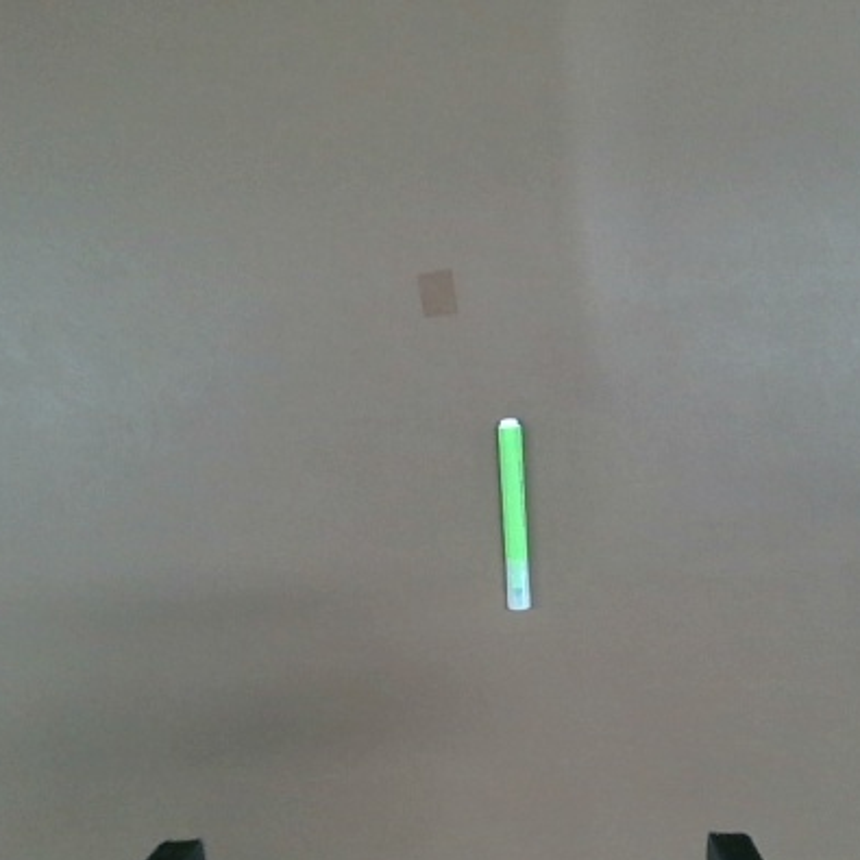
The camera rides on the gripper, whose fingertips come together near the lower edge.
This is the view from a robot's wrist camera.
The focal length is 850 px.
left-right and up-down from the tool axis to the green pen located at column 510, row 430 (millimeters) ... right by 7 / up by 95
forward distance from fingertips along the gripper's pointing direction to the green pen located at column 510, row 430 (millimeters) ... 425
